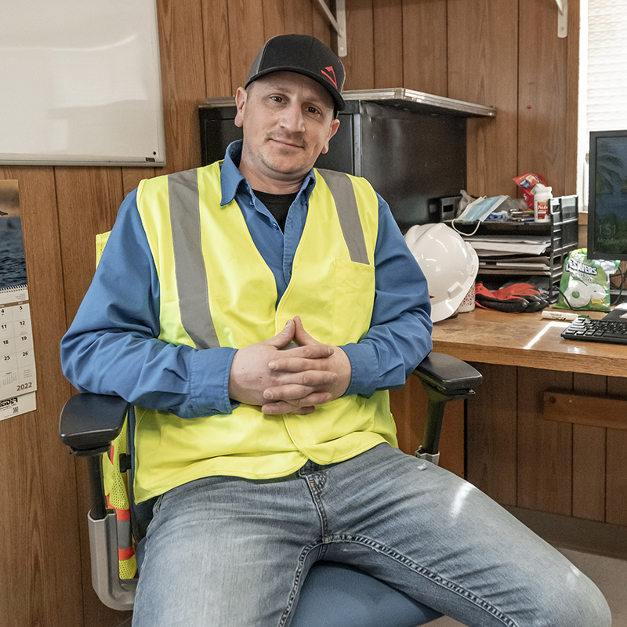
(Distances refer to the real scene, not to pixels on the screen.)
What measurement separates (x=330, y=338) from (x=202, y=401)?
0.30 meters

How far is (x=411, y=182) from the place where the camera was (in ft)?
6.63

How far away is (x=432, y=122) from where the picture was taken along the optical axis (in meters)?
2.15

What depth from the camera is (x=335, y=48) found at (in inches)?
100

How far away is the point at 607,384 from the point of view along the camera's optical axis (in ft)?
7.06

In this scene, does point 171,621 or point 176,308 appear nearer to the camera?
point 171,621

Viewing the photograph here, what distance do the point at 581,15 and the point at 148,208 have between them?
160 cm

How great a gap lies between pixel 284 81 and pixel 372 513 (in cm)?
84

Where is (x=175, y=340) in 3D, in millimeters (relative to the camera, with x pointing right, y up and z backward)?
(-250, -49, -1275)

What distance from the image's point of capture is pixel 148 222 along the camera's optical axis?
1.30 metres

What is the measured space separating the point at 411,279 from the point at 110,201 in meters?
0.74

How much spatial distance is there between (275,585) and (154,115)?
120cm

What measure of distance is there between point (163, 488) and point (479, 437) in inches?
57.2

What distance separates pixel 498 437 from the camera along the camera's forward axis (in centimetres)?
236

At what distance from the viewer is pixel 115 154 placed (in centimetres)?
164

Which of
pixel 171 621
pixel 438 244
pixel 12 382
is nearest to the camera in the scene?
pixel 171 621

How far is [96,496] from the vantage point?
1.13m

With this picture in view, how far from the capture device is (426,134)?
211cm

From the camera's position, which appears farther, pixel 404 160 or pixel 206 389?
pixel 404 160

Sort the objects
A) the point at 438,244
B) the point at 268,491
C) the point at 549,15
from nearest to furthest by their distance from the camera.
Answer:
the point at 268,491 < the point at 438,244 < the point at 549,15

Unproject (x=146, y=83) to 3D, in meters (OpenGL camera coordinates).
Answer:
(-0.41, 0.56, -1.71)

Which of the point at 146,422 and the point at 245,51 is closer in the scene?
the point at 146,422

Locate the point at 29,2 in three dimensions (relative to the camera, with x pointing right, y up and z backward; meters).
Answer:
(-0.57, 0.63, -1.42)
